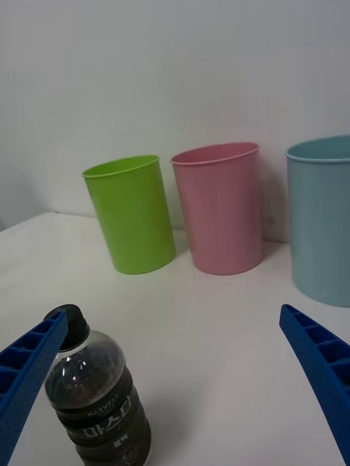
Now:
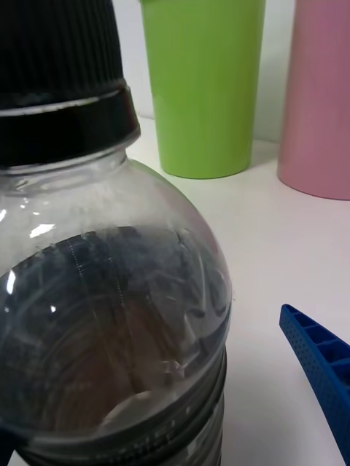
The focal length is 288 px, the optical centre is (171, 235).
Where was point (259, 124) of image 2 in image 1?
[181, 219]
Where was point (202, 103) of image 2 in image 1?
[132, 228]
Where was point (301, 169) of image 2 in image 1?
[202, 259]
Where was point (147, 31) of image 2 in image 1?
[90, 192]
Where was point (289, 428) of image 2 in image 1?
[185, 416]
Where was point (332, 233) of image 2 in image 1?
[220, 301]
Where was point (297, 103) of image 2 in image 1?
[188, 222]
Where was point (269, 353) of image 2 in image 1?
[179, 382]
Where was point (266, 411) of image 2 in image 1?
[175, 411]
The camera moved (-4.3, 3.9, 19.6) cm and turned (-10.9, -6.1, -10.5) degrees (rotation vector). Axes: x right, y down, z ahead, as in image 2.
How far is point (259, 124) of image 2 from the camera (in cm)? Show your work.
Same point in image 1: (181, 219)
Lens distortion: small
With the camera's turn undone = (181, 219) rotated by (10.9, 6.1, 10.5) degrees = (221, 168)
Disparity in y = 168 - 124 = 44 px
Pixels from centre = 168 - 235 = -67 px
Depth = (focal length * move down - pixels from centre * move ahead) / disparity = (288 * 3.9 - (-67) * 19.6) / 44 = (1123.2 - (-1313.2)) / 44 = 2436.4 / 44 = 55.4 cm
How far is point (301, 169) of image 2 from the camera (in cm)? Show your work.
Same point in image 1: (202, 259)
Lens distortion: small
With the camera's turn undone = (202, 259) rotated by (10.9, 6.1, 10.5) degrees = (233, 212)
Disparity in x = 233 - 301 = -68 px
Pixels from centre = 233 - 171 = 62 px
Depth = (focal length * move right - pixels from centre * move ahead) / disparity = (288 * (-4.3) - 62 * 19.6) / (-68) = (-1238.4 - 1215.2) / (-68) = -2453.6 / (-68) = 36.1 cm
